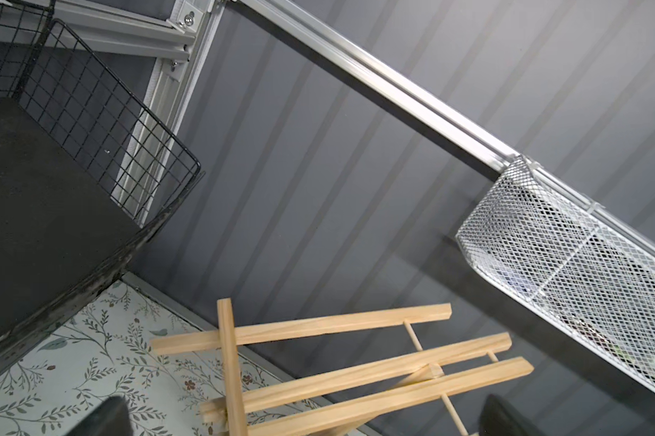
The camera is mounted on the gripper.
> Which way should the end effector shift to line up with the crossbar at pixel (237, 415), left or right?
left
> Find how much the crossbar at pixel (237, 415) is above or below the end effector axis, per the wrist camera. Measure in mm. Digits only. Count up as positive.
-138
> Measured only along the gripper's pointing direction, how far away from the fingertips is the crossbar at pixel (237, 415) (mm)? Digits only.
96
